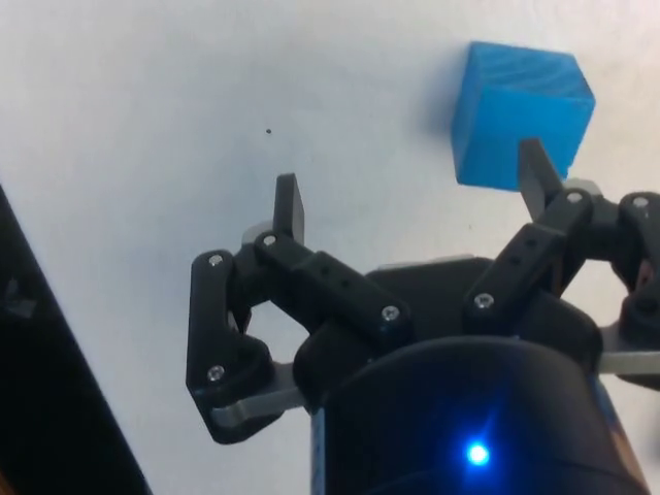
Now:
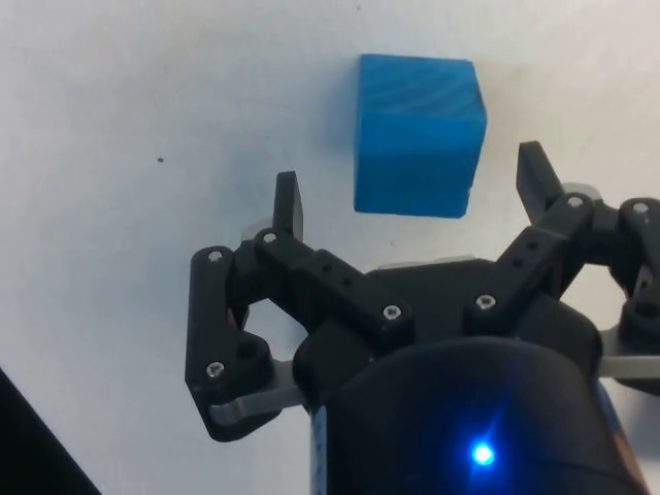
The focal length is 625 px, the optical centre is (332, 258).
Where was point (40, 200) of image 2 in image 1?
[149, 162]
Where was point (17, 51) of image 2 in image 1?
[155, 17]
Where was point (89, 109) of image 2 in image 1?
[211, 78]
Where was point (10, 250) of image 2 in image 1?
[110, 209]
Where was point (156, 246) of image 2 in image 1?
[247, 215]
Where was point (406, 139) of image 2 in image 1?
[519, 116]
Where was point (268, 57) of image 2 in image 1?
[385, 38]
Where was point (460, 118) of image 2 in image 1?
[571, 99]
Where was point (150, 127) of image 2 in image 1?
[264, 98]
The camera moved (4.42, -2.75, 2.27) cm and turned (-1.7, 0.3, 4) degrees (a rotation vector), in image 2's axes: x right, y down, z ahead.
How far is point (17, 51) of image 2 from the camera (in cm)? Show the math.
Match in image 1: (155, 17)
Lens distortion: small
Corrected for the turn = (155, 17) rotated by (1.7, -0.3, -4) degrees = (132, 8)
Disparity in x = 132 - 17 = 115 px
Pixels from centre = 132 - 332 = -200 px
Depth = (focal length · move right - pixels from centre · move ahead) / disparity = (625 · 4.42 - (-200) · 2.27) / 115 = (2762.5 - (-454)) / 115 = 3216.5 / 115 = 28.0 cm
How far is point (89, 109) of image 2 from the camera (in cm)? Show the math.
Match in image 1: (211, 78)
Lens distortion: small
Corrected for the turn = (211, 78) rotated by (1.7, -0.3, -4) degrees = (193, 67)
Disparity in x = 193 - 89 = 104 px
Pixels from centre = 193 - 332 = -139 px
Depth = (focal length · move right - pixels from centre · move ahead) / disparity = (625 · 4.42 - (-139) · 2.27) / 104 = (2762.5 - (-315.53)) / 104 = 3078.03 / 104 = 29.6 cm
